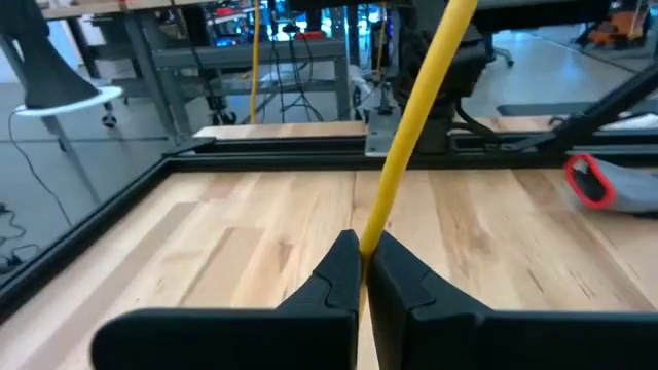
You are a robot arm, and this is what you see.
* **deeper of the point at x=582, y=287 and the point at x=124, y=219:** point at x=124, y=219
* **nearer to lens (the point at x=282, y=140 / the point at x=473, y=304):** point at x=473, y=304
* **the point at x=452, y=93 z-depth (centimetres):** 38
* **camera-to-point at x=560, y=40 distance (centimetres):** 425
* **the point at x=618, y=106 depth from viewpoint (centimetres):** 36
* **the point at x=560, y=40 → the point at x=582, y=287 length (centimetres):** 525
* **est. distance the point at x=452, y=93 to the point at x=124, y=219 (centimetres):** 41
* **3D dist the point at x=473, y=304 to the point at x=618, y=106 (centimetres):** 42
